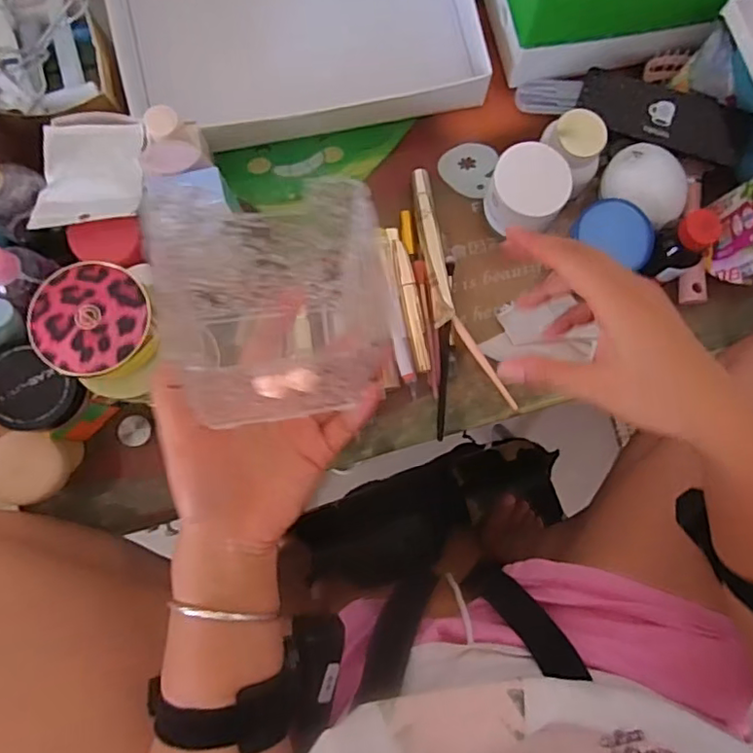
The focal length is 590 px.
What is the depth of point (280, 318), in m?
0.28
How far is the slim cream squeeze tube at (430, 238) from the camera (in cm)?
51.5
